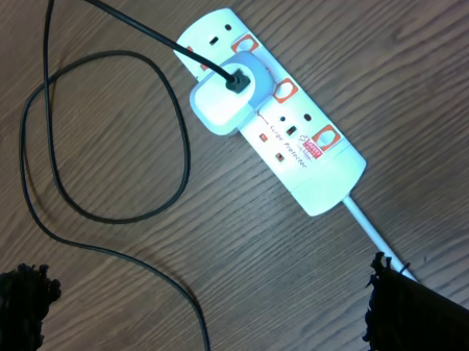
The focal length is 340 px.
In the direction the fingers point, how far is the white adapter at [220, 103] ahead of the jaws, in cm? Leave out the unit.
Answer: 19.7
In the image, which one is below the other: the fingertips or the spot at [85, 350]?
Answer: the spot at [85, 350]
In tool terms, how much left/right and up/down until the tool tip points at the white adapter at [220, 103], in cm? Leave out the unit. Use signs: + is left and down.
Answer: (-0.6, 0.0)
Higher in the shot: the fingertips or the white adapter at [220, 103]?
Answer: the white adapter at [220, 103]
